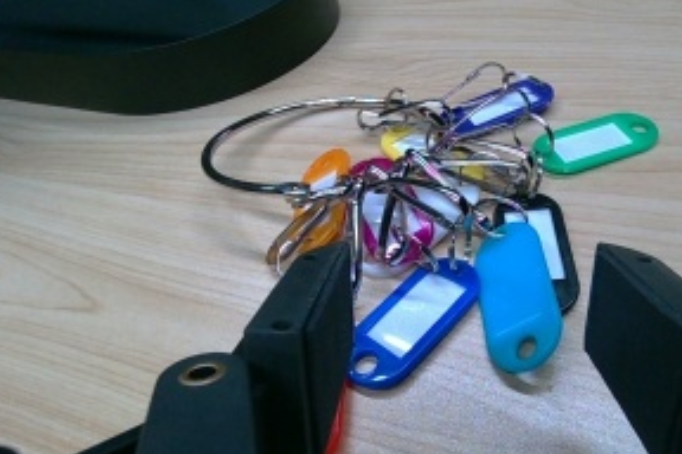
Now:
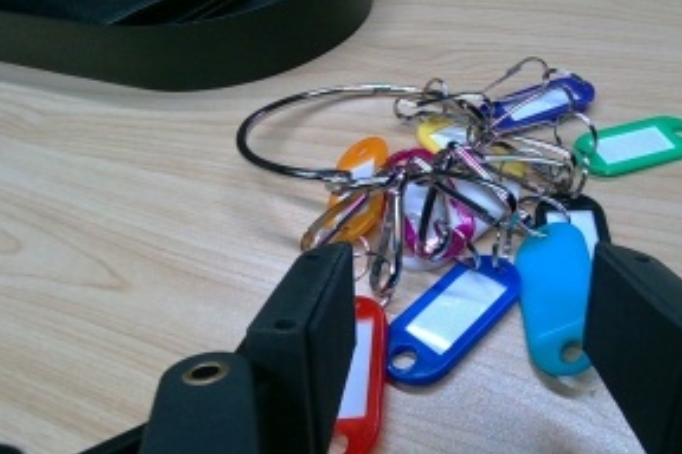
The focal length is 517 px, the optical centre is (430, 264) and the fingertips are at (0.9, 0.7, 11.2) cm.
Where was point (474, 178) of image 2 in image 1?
[433, 184]
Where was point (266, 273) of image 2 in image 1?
[234, 287]
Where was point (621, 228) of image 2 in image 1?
[578, 224]
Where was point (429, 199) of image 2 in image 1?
[389, 206]
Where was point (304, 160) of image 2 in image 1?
[272, 175]
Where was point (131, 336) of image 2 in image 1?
[102, 356]
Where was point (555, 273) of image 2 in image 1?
[512, 271]
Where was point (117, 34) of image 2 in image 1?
[94, 61]
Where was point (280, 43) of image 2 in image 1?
[250, 61]
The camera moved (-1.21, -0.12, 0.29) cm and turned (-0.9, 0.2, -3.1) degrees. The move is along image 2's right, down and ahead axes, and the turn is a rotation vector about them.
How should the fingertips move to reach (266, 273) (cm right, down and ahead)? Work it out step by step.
Match in image 1: (234, 287)
Lens distortion: small
Without the rotation = (234, 287) rotated by (0.9, -0.2, 3.1) degrees = (231, 268)
Disparity in x = 231 - 266 = -35 px
Pixels from centre = 231 - 430 = -199 px
Depth = (focal length * move right - pixels from centre * move ahead) / disparity = (517 * (-1.21) - (-199) * 0.29) / (-35) = (-625.57 - (-57.71)) / (-35) = -567.86 / (-35) = 16.2 cm
Right of the camera = (x - centre x) * depth / focal length = (266 - 430) * 16.2 / 517 = -5.1 cm
Down from the camera = (y - centre y) * depth / focal length = (273 - 264) * 16.2 / 517 = 0.3 cm
Offset = (right, down, depth) - fingertips = (-5.1, 0.3, 16.2) - (0.9, 0.7, 11.2) = (-6.0, -0.4, 5.0) cm
Between the fingers? no
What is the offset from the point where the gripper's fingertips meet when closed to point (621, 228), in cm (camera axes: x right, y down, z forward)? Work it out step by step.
Match in image 1: (578, 224)
Lens distortion: small
Without the rotation = (578, 224) rotated by (0.9, -0.2, 3.1) degrees = (578, 224)
Disparity in x = 578 - 621 = -43 px
Pixels from centre = 578 - 430 = 148 px
Depth = (focal length * move right - pixels from centre * move ahead) / disparity = (517 * (-1.21) - 148 * 0.29) / (-43) = (-625.57 - 42.92) / (-43) = -668.49 / (-43) = 15.5 cm
Right of the camera = (x - centre x) * depth / focal length = (621 - 430) * 15.5 / 517 = 5.7 cm
Down from the camera = (y - centre y) * depth / focal length = (228 - 264) * 15.5 / 517 = -1.1 cm
Offset = (right, down, depth) - fingertips = (5.7, -1.1, 15.5) - (0.9, 0.7, 11.2) = (4.8, -1.8, 4.3) cm
Between the fingers? no
